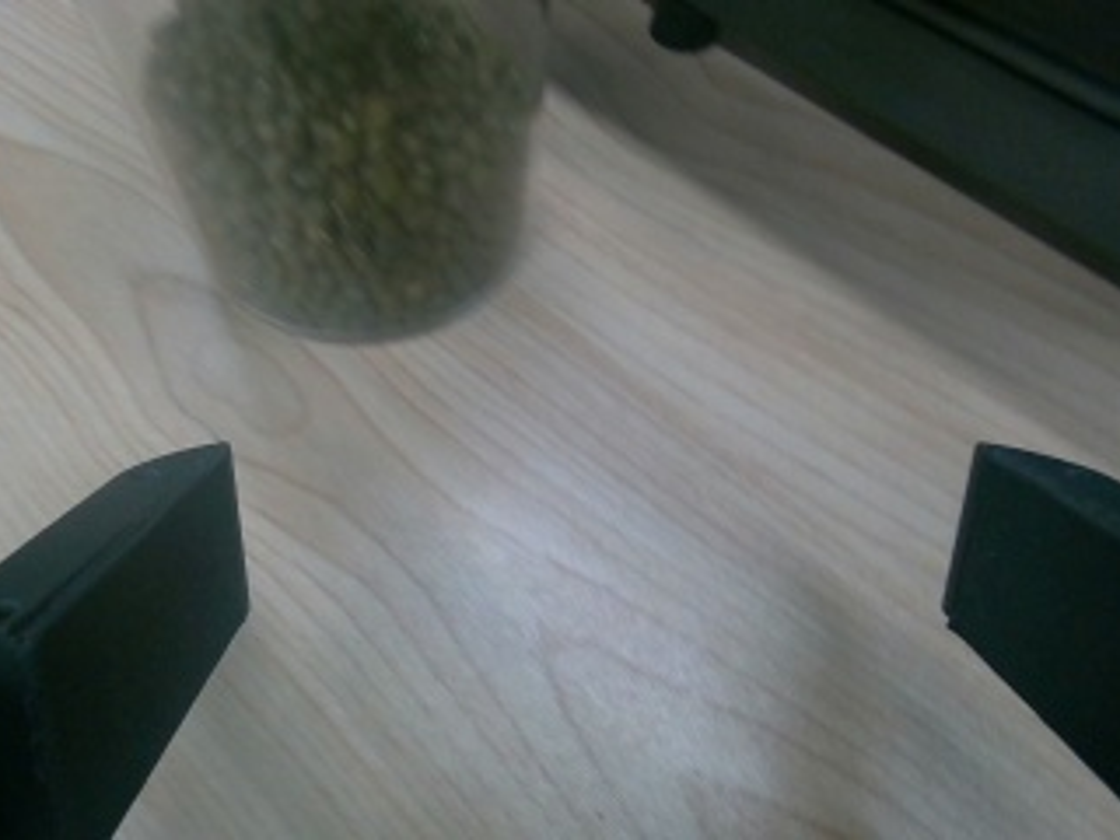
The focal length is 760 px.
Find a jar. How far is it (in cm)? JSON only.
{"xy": [344, 110], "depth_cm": 9.3}
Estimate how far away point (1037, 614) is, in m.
0.07
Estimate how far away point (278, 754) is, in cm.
9.6
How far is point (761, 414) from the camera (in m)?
0.12
